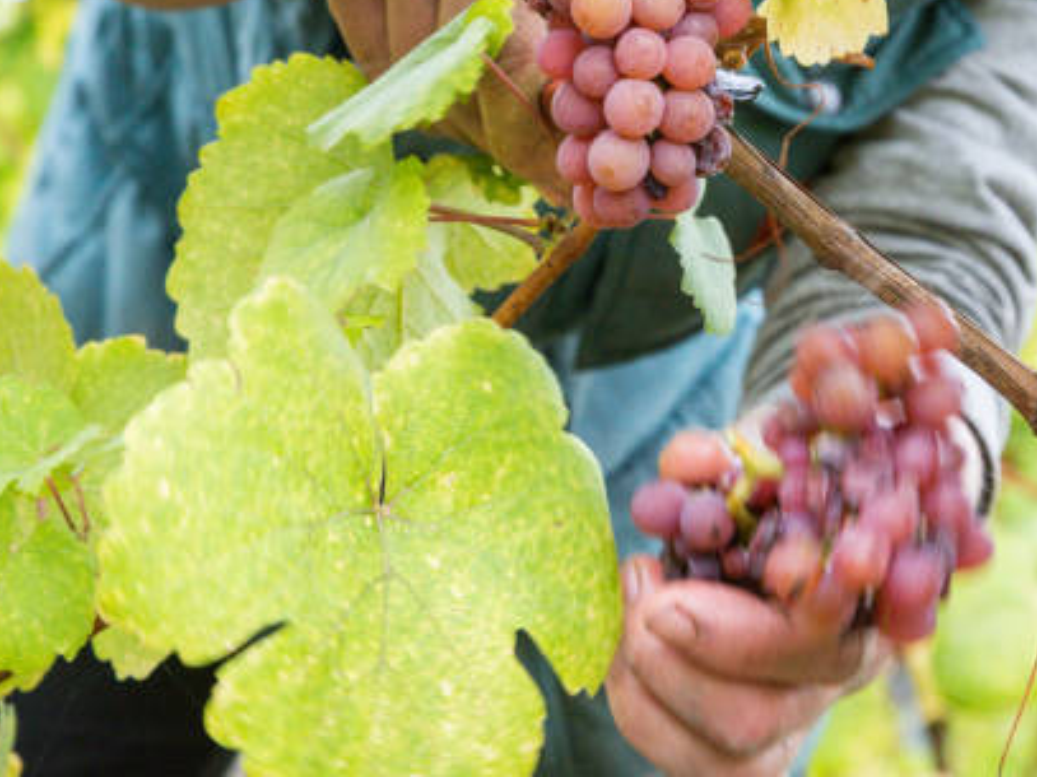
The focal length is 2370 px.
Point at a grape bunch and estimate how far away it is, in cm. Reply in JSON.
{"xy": [638, 36], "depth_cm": 77.6}
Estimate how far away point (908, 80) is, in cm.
145.0
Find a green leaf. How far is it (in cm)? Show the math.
Position in the image: (256, 187)
Endpoints: (179, 332), (322, 59)
Size in the image = √((322 − 179)² + (332 − 59)²) = 308 px
Actual size ≈ 12.6 cm
Depth = focal length × actual size / size in the image = 2370 × 12.6 / 308 = 97.0 cm
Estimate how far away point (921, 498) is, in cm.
78.5
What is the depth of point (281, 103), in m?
0.965
